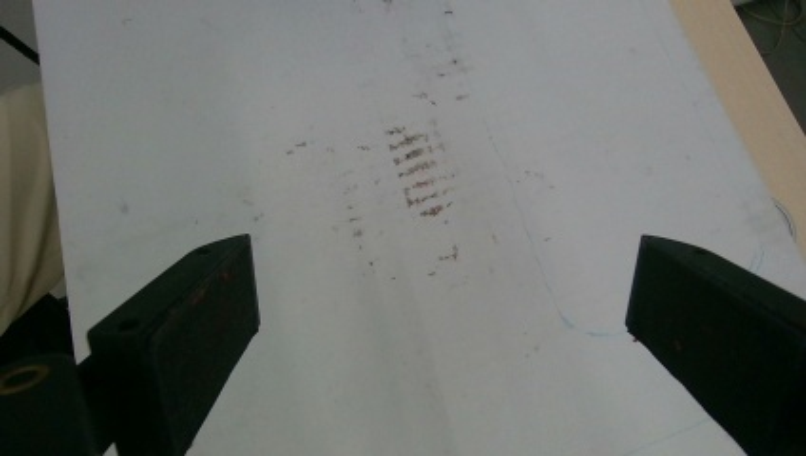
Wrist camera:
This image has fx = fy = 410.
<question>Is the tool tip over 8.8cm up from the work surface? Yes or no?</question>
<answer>Yes</answer>
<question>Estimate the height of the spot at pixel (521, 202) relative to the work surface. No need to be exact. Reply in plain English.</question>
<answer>It's 0cm up.</answer>
